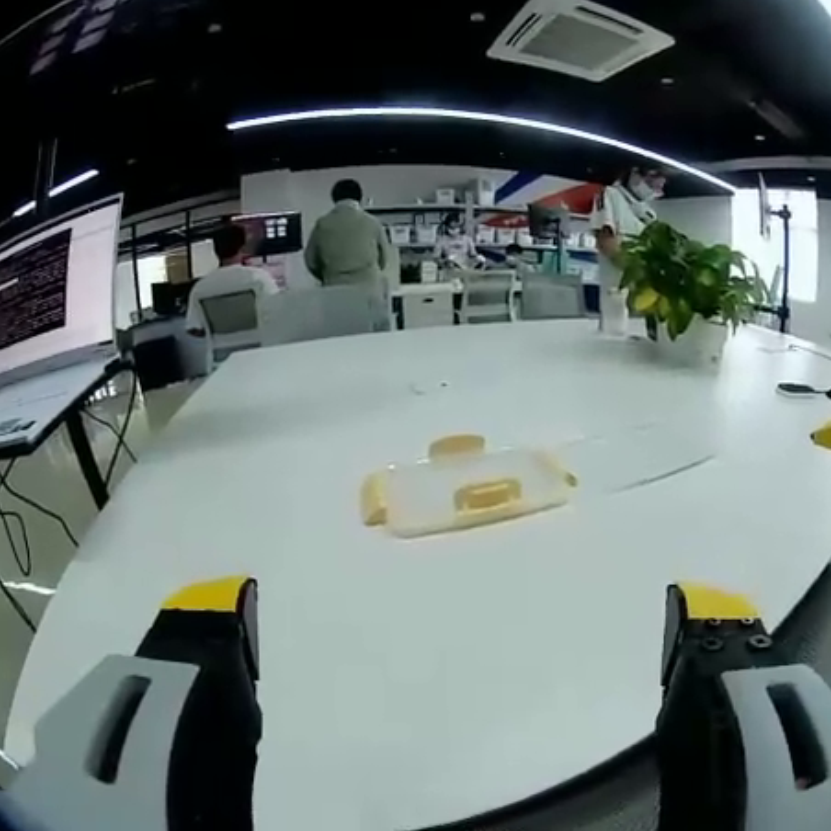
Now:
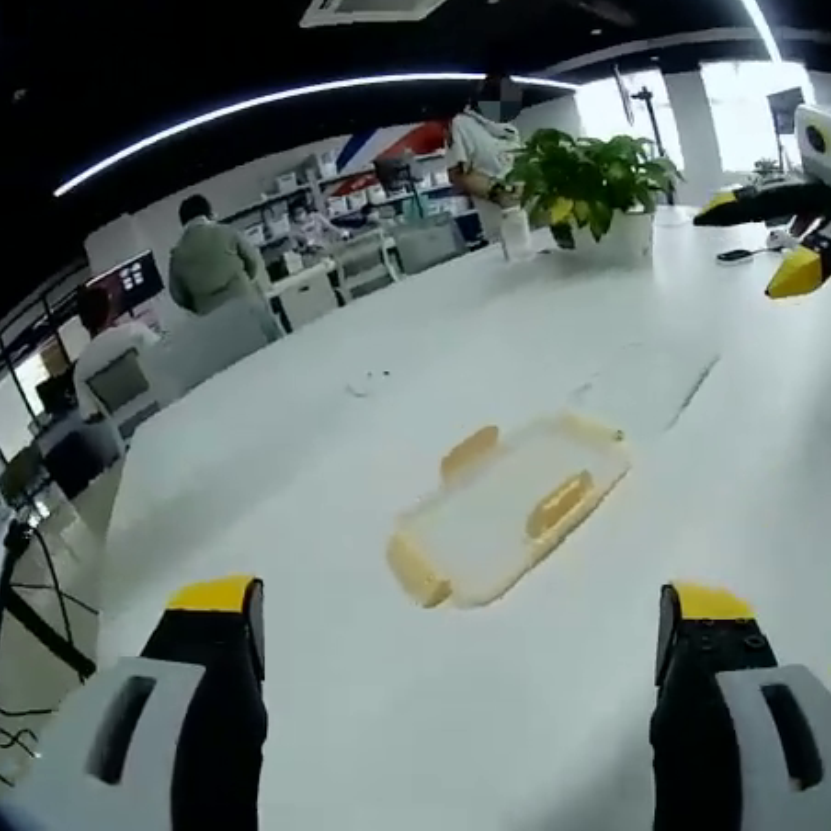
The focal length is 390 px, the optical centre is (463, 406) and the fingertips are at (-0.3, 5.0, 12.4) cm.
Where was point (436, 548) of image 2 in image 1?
[390, 491]
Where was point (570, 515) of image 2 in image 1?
[492, 507]
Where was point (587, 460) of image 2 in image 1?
[531, 480]
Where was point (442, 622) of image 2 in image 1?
[368, 535]
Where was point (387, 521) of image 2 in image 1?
[377, 470]
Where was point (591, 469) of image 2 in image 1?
[522, 482]
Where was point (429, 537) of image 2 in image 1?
[390, 484]
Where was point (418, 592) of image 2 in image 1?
[364, 514]
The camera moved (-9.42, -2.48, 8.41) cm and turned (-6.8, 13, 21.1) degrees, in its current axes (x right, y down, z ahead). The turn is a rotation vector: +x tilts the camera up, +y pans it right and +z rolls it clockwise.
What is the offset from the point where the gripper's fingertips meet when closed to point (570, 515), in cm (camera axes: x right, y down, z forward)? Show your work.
Same point in image 1: (492, 507)
Lens distortion: small
With the camera's turn undone = (492, 507) rotated by (6.8, -13, -21.1) degrees = (431, 459)
Disparity in x = 431 - 570 = -139 px
Pixels from centre = 431 - 463 = -32 px
Depth = (focal length * move right - pixels from centre * move ahead) / disparity = (390 * (-9.42) - (-32) * 8.41) / (-139) = (-3673.8 - (-269.12)) / (-139) = -3404.68 / (-139) = 24.5 cm
Right of the camera: about 7.1 cm
Down from the camera: about 7.3 cm
Offset = (right, down, depth) - fingertips = (7.1, 7.3, 24.5) - (-0.3, 5.0, 12.4) = (7.4, 2.3, 12.1) cm
Between the fingers? no
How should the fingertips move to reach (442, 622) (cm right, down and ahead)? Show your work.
Same point in image 1: (368, 535)
Lens distortion: large, but it has little effect on this depth
With the camera's turn undone = (368, 535) rotated by (6.8, -13, -21.1) degrees = (323, 536)
Disparity in x = 323 - 442 = -119 px
Pixels from centre = 323 - 463 = -140 px
Depth = (focal length * move right - pixels from centre * move ahead) / disparity = (390 * (-9.42) - (-140) * 8.41) / (-119) = (-3673.8 - (-1177.4)) / (-119) = -2496.4 / (-119) = 21.0 cm
Right of the camera: about -1.3 cm
Down from the camera: about 13.1 cm
Offset = (right, down, depth) - fingertips = (-1.3, 13.1, 21.0) - (-0.3, 5.0, 12.4) = (-1.0, 8.1, 8.6) cm
Between the fingers? no
